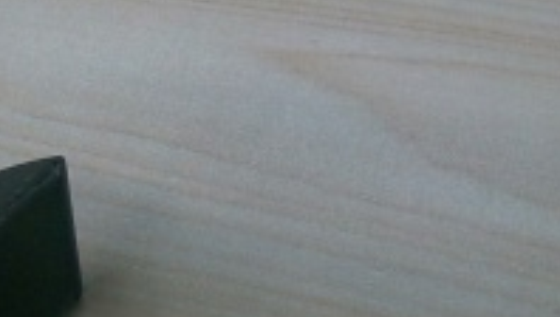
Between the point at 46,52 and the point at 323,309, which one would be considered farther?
the point at 46,52

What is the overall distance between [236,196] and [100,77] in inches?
1.39

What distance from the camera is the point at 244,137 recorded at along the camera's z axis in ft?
0.355

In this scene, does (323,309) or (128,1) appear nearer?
(323,309)

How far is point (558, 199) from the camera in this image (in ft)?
0.327

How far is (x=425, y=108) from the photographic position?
0.108 m

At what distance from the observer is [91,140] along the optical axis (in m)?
0.110

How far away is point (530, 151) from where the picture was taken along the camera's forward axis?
103 millimetres

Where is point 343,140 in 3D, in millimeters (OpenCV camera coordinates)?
(11, -3, 107)

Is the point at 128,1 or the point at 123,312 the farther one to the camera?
the point at 128,1

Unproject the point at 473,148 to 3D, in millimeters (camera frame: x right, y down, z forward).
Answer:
(34, -2, 105)

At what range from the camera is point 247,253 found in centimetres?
9.9

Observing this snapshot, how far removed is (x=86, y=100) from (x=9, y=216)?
0.159 ft

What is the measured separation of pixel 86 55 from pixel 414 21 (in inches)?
2.47

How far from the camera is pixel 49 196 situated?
0.247ft

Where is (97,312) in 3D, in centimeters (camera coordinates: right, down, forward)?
(-2.8, 2.4, 9.7)

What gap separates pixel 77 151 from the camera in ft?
0.357

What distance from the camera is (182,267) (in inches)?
3.90

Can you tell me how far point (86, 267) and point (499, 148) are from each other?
71 millimetres

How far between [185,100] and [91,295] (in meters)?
0.037

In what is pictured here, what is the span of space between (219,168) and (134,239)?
18mm
